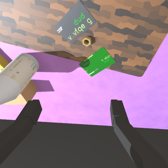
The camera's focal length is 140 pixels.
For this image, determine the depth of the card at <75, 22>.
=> 307 mm
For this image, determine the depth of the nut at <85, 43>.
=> 330 mm
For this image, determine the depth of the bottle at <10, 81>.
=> 314 mm
